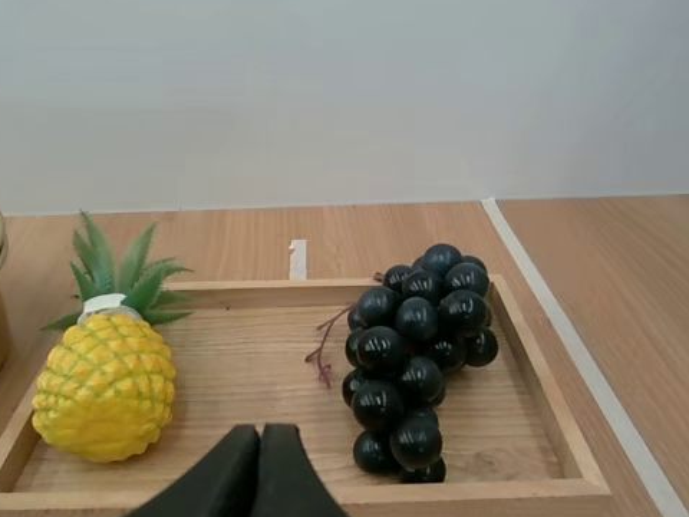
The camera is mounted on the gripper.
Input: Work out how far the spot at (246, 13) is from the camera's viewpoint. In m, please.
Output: 0.403m
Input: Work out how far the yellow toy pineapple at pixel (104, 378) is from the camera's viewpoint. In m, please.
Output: 0.220m
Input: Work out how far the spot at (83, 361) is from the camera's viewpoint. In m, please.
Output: 0.224m
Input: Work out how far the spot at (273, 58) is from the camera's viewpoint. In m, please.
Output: 0.421m
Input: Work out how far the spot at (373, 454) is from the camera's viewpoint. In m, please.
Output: 0.229m
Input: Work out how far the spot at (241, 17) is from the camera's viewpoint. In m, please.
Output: 0.405m
